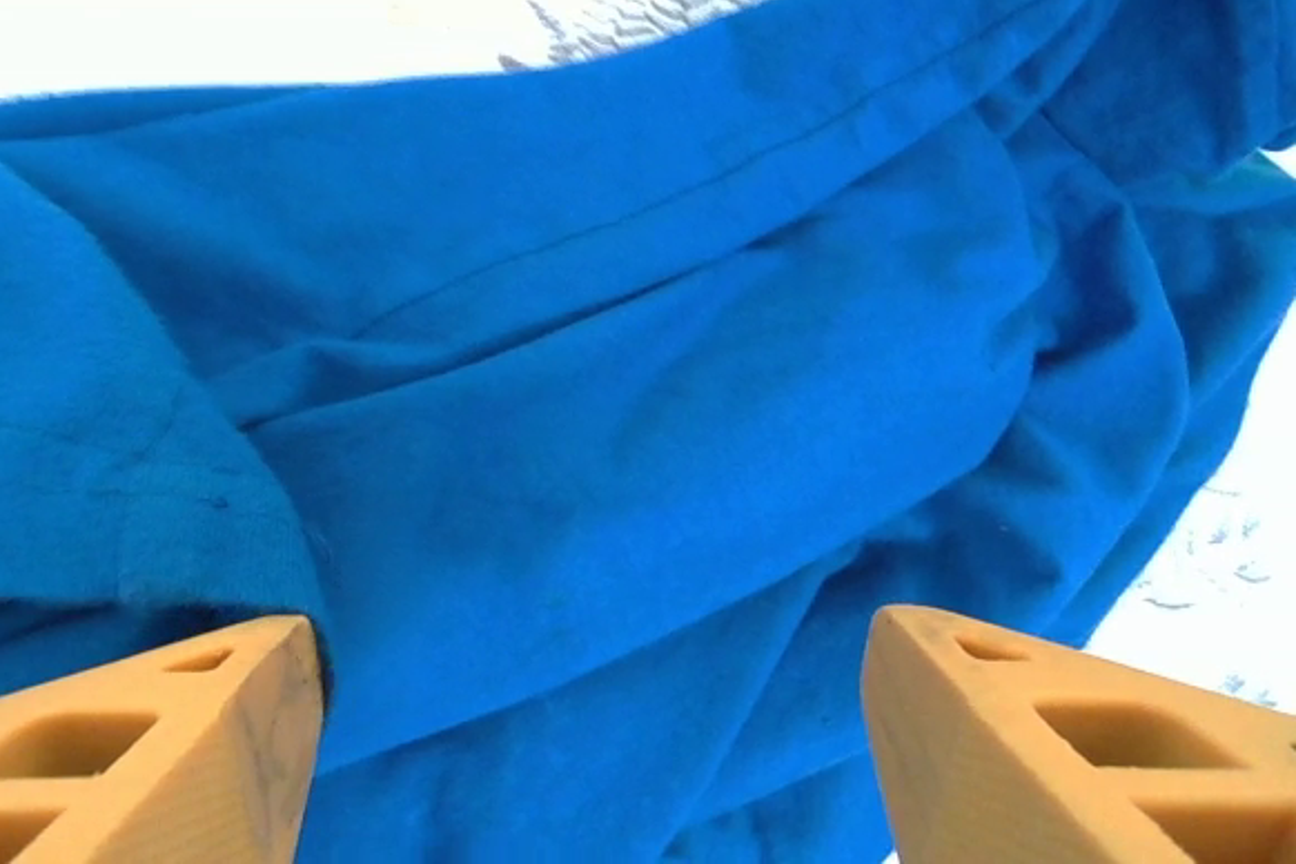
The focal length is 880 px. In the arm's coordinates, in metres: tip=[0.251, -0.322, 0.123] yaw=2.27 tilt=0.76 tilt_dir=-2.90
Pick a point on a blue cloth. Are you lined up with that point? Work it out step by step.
Blue cloth: at (586, 384)
Going straight down, the gripper lands at: (445, 607)
Gap right in the image: about 0.030 m
Gap up in the image: about 0.042 m
Image right, in the arm's axes = (cos(yaw), sin(yaw)) = (cos(2.27), sin(2.27)) = (-0.644, 0.765)
Image up, in the arm's axes = (-sin(yaw), cos(yaw)) = (-0.765, -0.644)
Move = gap right * image right + gap up * image up = 0.030 * (-0.644, 0.765) + 0.042 * (-0.765, -0.644) = (-0.051, -0.004) m
New position = tip + move = (0.251, -0.322) + (-0.051, -0.004) = (0.200, -0.326) m
Length of the move = sqrt((-0.051)^2 + (-0.004)^2) = 0.051 m
Lined up (within 0.02 m)? 0.051 >= 0.02, so no
